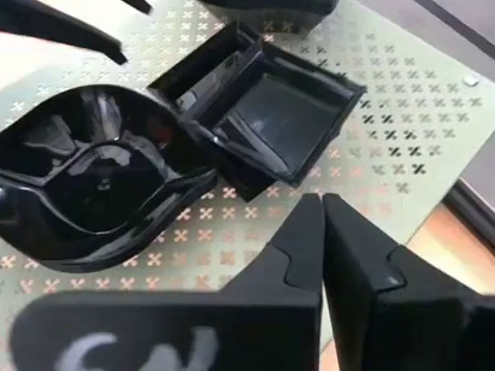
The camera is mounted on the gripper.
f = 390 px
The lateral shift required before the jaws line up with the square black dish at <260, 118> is 22 millimetres left.
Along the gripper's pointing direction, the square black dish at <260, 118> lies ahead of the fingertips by 97 millimetres.
